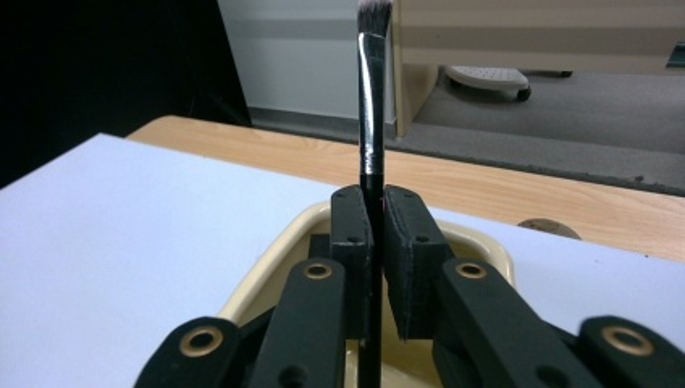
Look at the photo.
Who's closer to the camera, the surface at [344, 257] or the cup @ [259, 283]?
The surface at [344, 257].
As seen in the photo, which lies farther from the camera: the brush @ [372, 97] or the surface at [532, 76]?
The surface at [532, 76].
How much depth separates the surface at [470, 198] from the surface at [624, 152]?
About 0.965 meters.
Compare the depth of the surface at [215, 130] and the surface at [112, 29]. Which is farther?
The surface at [112, 29].
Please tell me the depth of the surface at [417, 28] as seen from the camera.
About 1.242 meters.
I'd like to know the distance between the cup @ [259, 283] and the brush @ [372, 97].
About 0.070 meters.
